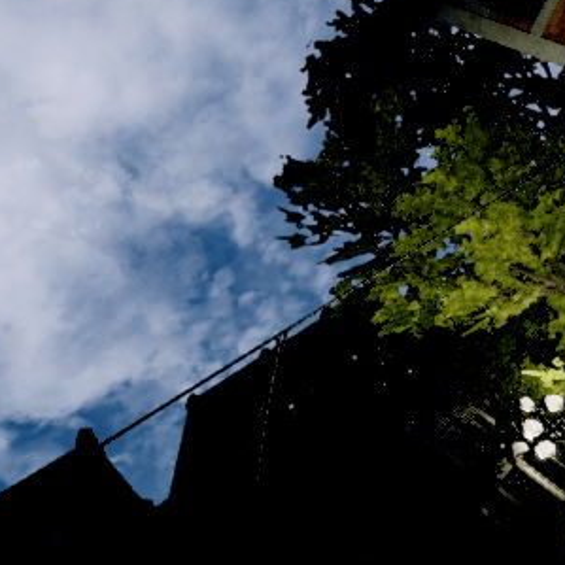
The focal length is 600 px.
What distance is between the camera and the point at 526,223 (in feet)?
37.5

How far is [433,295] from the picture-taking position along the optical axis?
1225 cm

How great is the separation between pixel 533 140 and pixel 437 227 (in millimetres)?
3013

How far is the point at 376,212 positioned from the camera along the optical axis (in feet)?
42.3

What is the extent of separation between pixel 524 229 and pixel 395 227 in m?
4.33

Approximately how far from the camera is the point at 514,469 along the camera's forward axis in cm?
3057

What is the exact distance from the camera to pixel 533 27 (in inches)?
443

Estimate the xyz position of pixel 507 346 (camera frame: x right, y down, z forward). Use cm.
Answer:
(902, 266, 2798)

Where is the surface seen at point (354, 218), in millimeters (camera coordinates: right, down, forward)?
(1432, -1453, 14062)

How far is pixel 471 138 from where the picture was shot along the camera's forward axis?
11.9 metres

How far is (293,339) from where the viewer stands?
32569mm

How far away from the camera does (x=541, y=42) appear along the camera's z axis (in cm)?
1120

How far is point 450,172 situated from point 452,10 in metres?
2.96

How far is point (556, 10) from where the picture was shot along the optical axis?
36.2 ft

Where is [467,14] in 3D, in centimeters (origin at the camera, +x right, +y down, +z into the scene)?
(316, -485, 1171)
